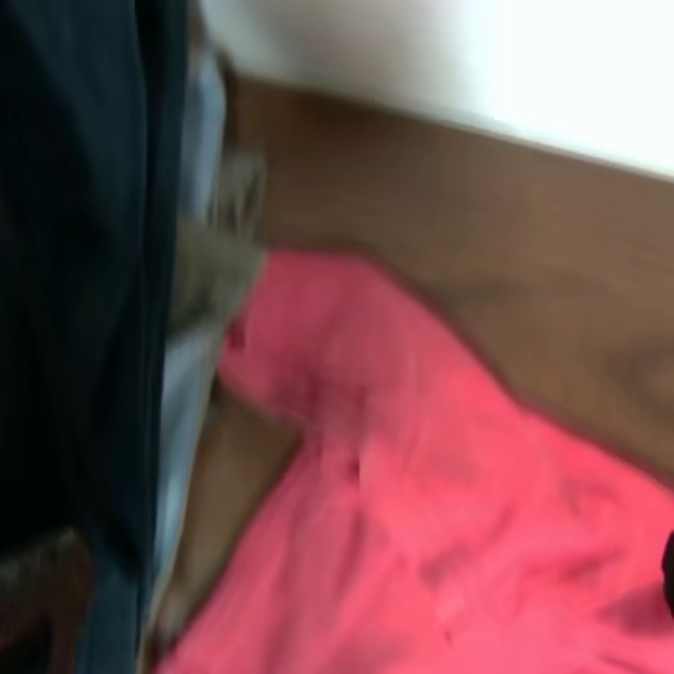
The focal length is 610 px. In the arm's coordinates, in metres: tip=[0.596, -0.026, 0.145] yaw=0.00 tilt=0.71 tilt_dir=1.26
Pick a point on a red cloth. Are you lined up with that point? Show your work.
Red cloth: at (452, 543)
Where the gripper would land, going straight down: (277, 501)
Error right in the image ≈ 0.071 m
Error up in the image ≈ -0.017 m
Image right, in the arm's axes = (cos(yaw), sin(yaw)) = (cos(0.00), sin(0.00)) = (1.000, 0.000)
Image up, in the arm's axes = (-sin(yaw), cos(yaw)) = (0.000, 1.000)
Move = error right × image right + error up × image up = 0.071 × (1.000, 0.000) + (-0.017) × (0.000, 1.000) = (0.071, -0.017) m
New position = tip + move = (0.596, -0.026) + (0.071, -0.017) = (0.667, -0.043) m
Distance to move = √(0.071² + (-0.017)²) = 0.073 m
Lined up (within 0.02 m)? 0.073 ≥ 0.02, so no
